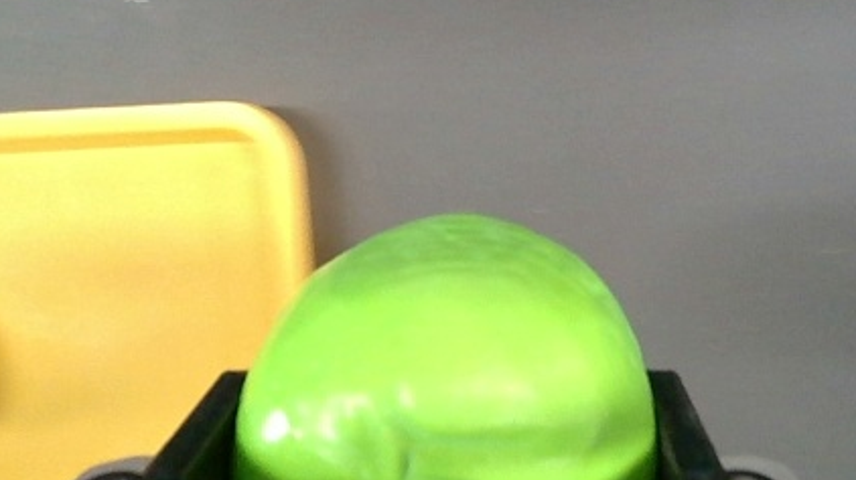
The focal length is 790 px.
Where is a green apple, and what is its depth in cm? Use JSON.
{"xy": [447, 426], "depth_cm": 11.8}
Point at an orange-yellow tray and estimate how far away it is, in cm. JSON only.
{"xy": [104, 258], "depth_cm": 44.8}
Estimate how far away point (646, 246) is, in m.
0.442
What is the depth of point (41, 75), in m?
0.439
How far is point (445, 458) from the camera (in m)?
0.117
